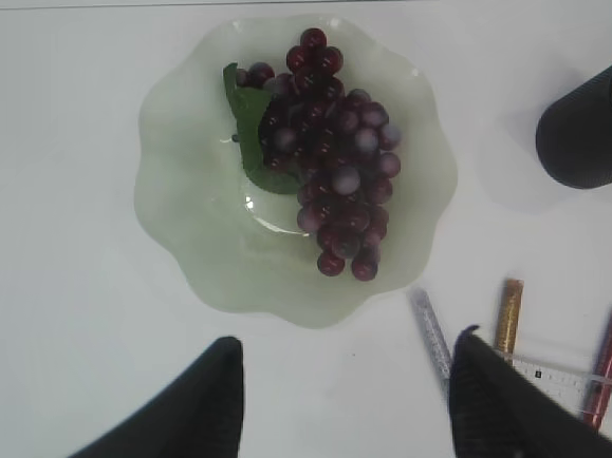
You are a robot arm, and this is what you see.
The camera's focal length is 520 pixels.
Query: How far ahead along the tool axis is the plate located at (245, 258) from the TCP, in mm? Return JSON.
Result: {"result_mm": 250}
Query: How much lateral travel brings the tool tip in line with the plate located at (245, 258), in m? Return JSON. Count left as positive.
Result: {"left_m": 0.072}
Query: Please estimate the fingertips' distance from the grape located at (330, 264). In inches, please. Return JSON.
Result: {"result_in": 8.6}
